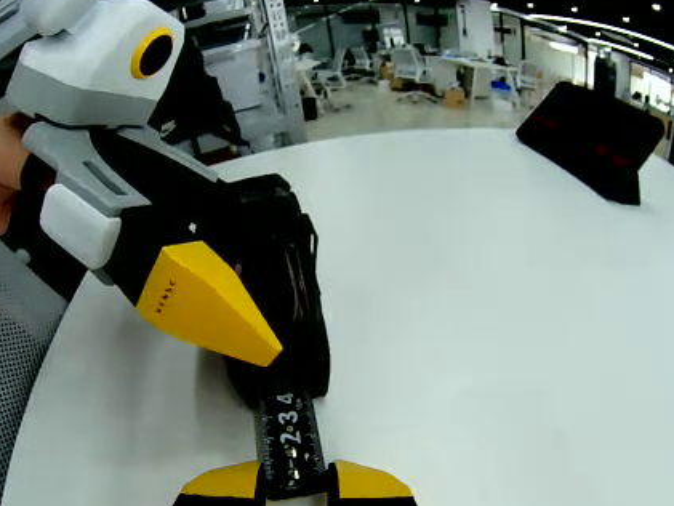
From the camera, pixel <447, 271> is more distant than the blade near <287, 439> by four inches.
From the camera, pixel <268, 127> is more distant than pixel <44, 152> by thirty-two inches.
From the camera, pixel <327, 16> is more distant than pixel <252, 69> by one hundred thirty-nine inches.
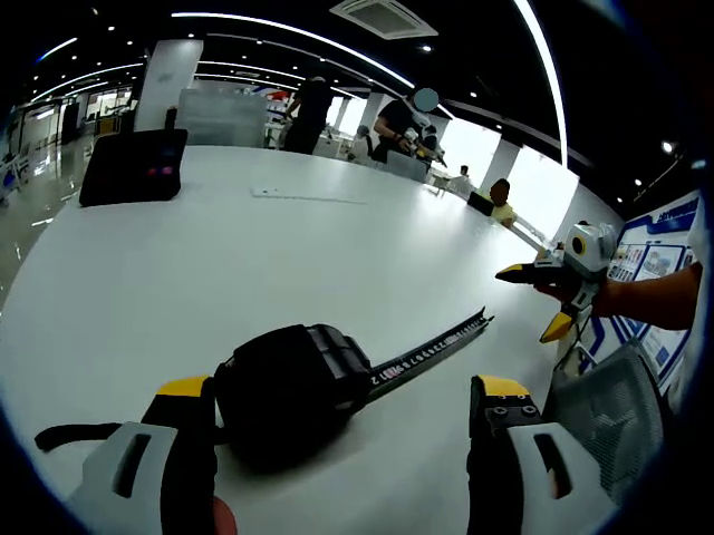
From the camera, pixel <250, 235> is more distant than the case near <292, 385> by nine inches.
